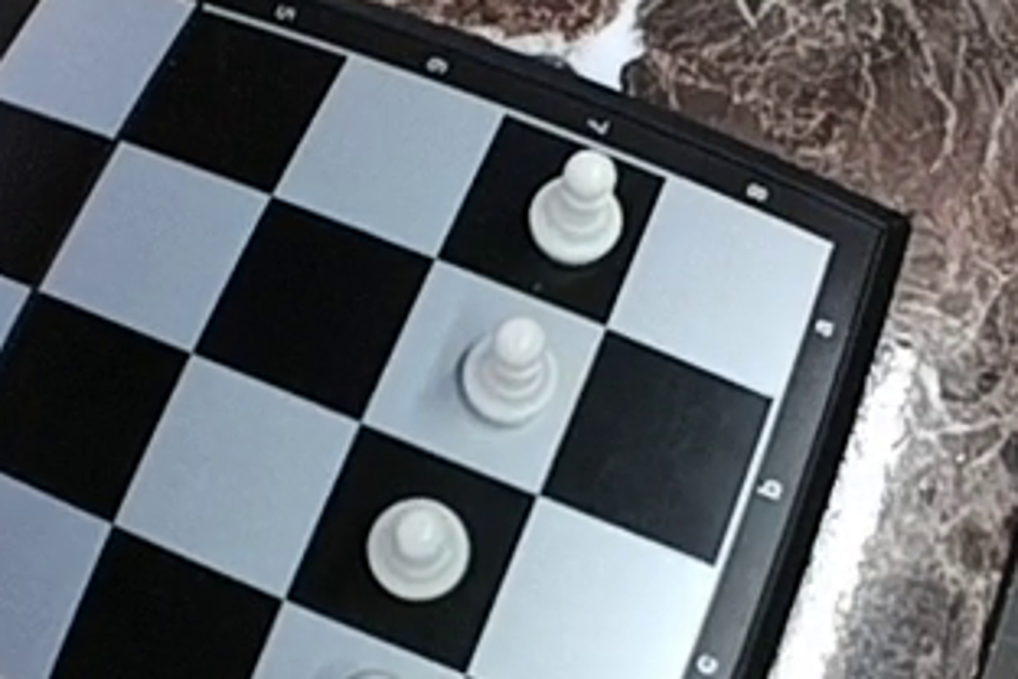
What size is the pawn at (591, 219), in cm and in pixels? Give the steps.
Actual size ≈ 1.5 cm
Opposite edges: (551, 183), (616, 242)
Size in pixels = √((616 − 551)² + (242 − 183)²) = 88 px
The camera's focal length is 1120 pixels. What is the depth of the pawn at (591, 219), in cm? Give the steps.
Distance from the camera = focal length × actual size / size in pixels = 1120 × 1.5 / 88 = 19.1 cm
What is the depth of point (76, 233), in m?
0.182
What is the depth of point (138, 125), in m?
0.187
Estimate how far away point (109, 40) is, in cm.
19.0
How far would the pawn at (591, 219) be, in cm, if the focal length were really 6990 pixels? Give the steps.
Distance from the camera = focal length × actual size / size in pixels = 6990 × 1.5 / 88 = 119.1 cm
